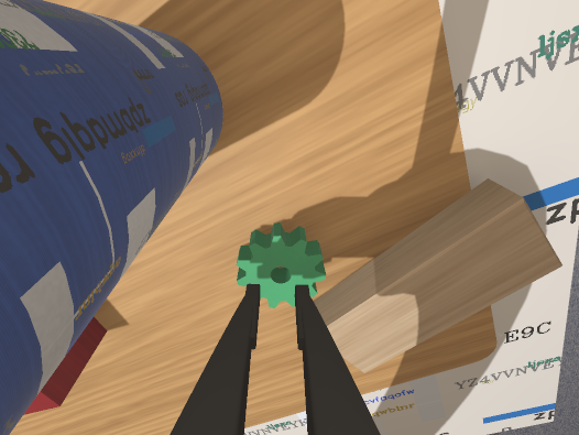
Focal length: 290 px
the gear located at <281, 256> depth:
15.1 centimeters
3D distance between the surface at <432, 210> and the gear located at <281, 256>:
8.3 centimeters
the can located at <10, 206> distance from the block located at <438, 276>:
15.8 centimeters
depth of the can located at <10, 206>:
2.4 centimeters
